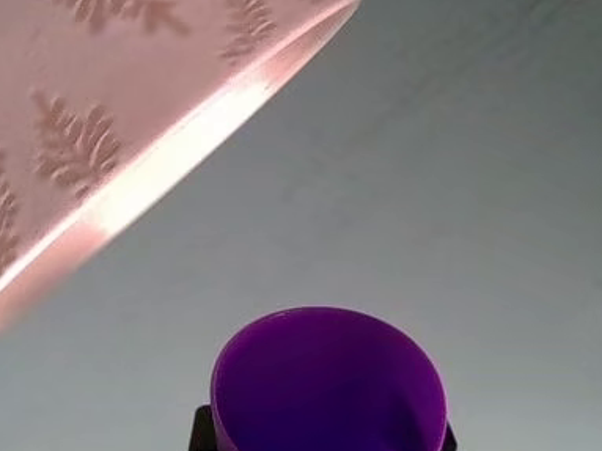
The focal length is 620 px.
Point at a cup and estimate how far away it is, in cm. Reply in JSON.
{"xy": [327, 401], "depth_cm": 15.7}
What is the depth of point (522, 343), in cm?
51.7
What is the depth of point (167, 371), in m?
0.519
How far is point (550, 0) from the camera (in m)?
0.509
